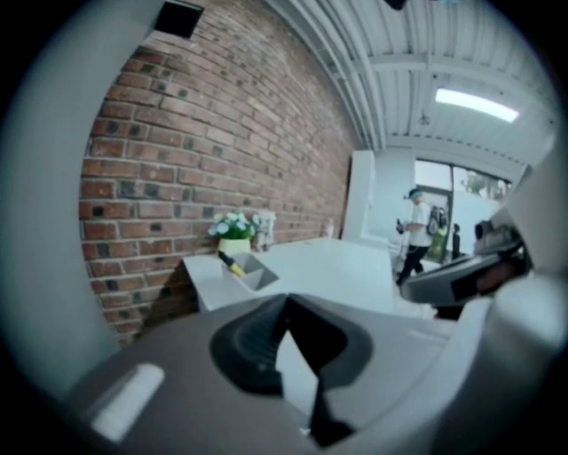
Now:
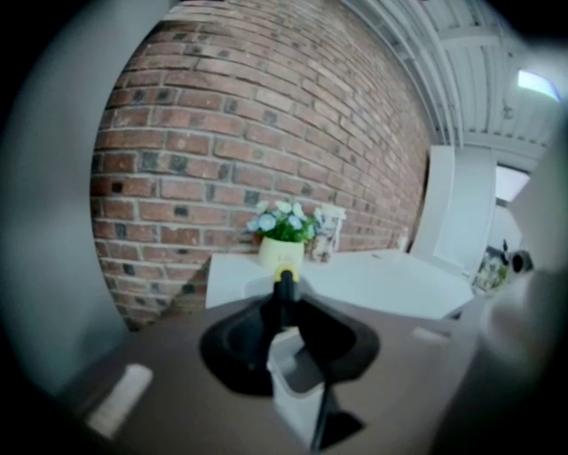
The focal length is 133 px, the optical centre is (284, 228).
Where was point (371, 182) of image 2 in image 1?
[296, 189]
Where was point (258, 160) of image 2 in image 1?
[210, 184]
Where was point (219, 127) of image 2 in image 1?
[181, 161]
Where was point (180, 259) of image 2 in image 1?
[157, 266]
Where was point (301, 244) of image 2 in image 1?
[247, 240]
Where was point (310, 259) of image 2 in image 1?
[255, 251]
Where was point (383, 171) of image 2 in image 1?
[306, 180]
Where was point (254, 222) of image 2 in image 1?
[213, 229]
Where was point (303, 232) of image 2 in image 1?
[247, 231]
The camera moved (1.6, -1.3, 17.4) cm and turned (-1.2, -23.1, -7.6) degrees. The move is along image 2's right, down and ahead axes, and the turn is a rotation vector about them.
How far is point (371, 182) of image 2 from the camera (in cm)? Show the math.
Match in image 1: (296, 189)
Lens distortion: too large to triangulate
Depth ≈ 55.8 cm
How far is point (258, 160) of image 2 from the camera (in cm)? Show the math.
Match in image 1: (210, 184)
Lens distortion: too large to triangulate
Depth ≈ 32.9 cm
